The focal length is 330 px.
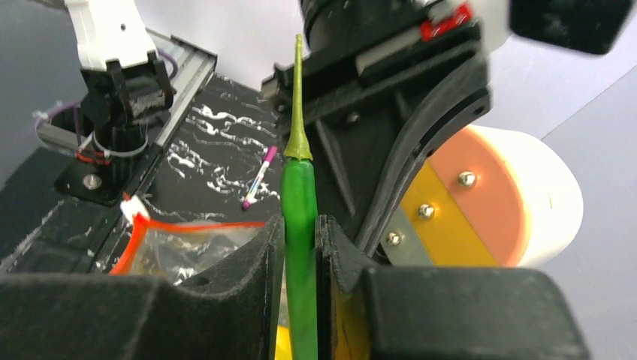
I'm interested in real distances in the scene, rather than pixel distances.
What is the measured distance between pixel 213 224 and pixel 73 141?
0.217 meters

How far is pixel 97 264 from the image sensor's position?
357 mm

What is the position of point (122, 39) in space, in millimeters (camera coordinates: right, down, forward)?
(-206, -151, 338)

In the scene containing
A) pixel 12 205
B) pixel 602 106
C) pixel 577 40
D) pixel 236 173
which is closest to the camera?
pixel 577 40

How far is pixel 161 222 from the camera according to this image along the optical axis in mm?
415

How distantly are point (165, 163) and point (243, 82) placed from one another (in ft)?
0.940

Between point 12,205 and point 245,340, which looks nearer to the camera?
point 245,340

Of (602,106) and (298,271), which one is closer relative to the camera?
(298,271)

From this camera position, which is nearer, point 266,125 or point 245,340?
point 245,340

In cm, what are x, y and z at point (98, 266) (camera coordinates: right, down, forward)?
(-24.3, 9.2, 35.6)

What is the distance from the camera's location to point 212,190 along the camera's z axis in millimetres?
479

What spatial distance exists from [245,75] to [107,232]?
42.8 cm

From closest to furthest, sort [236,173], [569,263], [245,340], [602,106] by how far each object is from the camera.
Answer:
[245,340] < [236,173] < [569,263] < [602,106]

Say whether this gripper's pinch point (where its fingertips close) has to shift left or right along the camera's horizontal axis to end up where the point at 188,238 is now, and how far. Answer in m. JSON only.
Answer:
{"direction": "left", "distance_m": 0.160}

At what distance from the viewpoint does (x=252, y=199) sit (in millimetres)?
498

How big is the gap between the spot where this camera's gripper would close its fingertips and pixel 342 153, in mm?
39

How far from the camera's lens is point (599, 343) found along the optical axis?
52.4 centimetres

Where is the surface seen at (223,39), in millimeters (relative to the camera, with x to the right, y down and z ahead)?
(-190, -287, 646)

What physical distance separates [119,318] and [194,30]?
0.722 meters

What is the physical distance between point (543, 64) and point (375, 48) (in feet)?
2.174

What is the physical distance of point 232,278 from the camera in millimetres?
75

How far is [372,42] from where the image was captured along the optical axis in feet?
0.454

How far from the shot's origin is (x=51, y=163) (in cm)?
40.1

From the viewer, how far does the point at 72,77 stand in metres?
0.496

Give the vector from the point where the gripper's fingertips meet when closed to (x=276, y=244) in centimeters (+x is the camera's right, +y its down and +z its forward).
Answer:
(-0.7, 0.4, -3.4)

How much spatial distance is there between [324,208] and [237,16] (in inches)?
22.67

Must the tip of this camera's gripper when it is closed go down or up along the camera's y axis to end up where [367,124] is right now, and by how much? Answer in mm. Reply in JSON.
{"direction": "up", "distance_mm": 45}
